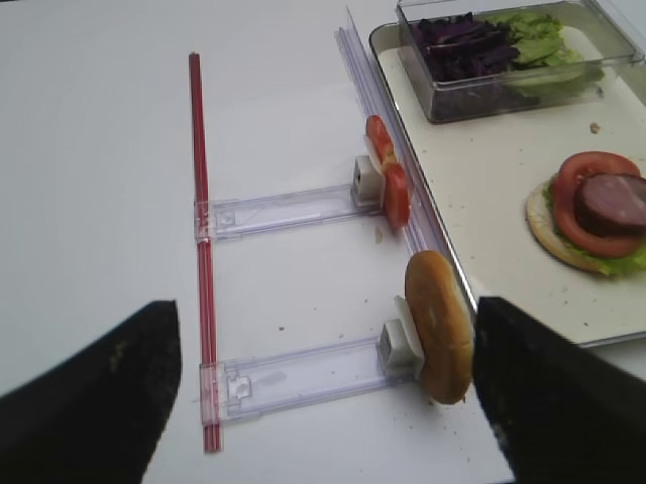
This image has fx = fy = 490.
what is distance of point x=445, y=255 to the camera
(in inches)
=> 14.9
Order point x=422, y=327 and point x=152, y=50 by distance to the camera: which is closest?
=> point x=422, y=327
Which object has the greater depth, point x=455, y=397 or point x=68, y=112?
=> point x=68, y=112
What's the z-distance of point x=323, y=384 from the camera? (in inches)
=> 13.0
